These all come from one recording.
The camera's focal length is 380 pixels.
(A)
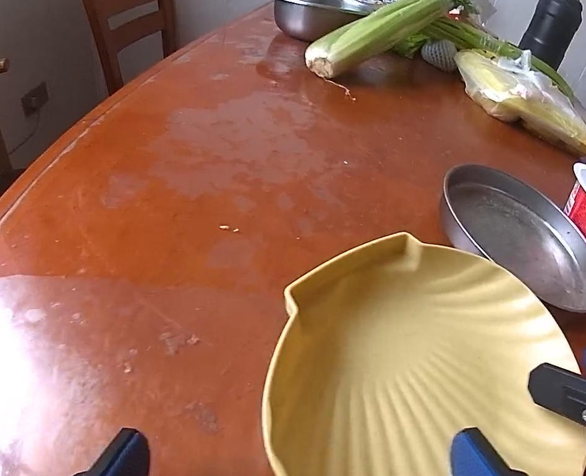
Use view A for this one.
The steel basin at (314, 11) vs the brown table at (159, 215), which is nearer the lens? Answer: the brown table
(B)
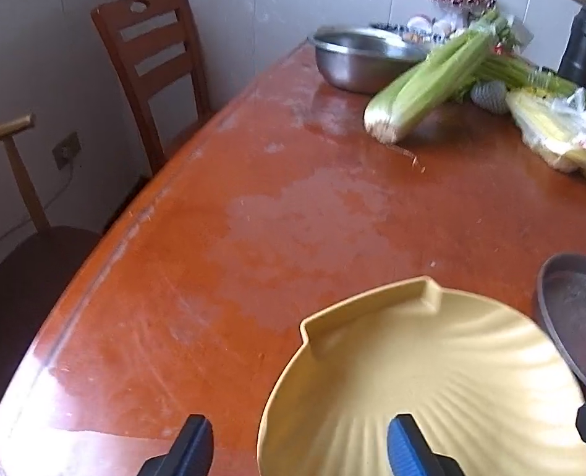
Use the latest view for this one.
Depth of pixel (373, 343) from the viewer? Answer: 171 millimeters
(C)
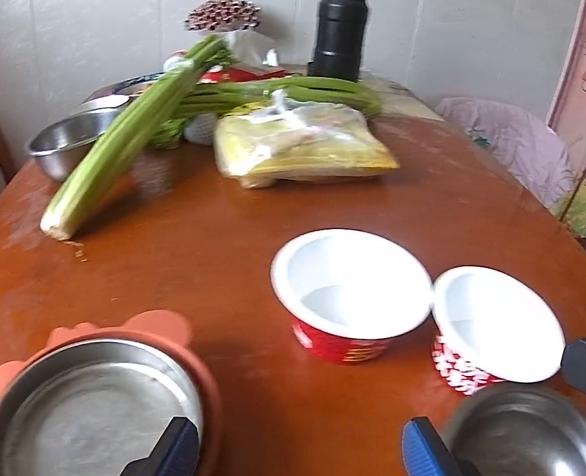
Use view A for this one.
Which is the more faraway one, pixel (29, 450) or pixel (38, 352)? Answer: pixel (38, 352)
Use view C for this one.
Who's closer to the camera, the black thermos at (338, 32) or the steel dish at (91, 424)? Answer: the steel dish
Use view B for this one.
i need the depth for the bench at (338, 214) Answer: 266 millimeters
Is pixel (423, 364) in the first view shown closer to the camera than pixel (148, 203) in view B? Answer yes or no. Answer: yes
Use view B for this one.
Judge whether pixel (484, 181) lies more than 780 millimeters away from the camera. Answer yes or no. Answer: no
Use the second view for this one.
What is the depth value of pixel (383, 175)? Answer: 311 millimeters
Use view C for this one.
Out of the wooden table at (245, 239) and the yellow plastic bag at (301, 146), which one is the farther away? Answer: the yellow plastic bag
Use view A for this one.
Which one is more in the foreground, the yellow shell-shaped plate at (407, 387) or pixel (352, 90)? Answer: the yellow shell-shaped plate at (407, 387)
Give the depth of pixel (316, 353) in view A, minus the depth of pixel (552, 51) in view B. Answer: -737 millimeters
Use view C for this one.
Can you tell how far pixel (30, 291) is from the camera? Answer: 301 millimeters
